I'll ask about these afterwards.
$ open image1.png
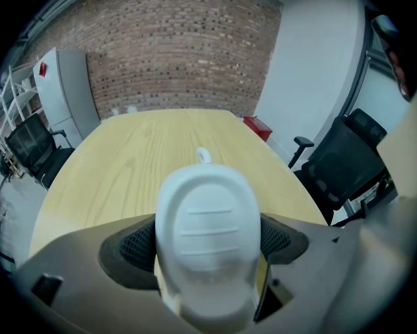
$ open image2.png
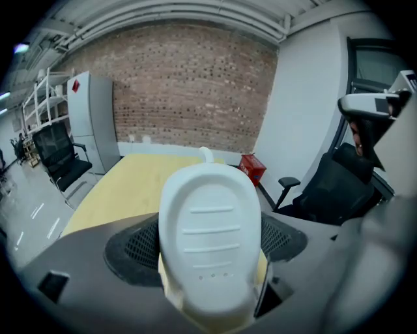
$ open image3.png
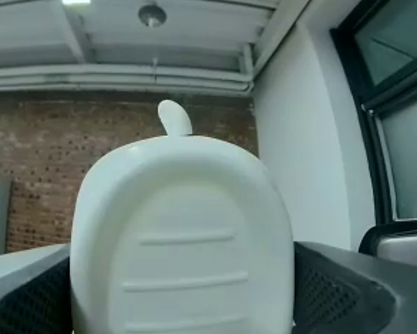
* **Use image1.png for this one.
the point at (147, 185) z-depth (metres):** 0.153
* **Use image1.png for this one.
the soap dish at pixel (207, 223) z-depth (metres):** 0.066
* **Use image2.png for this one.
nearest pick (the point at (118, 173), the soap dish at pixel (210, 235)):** soap dish at pixel (210, 235)
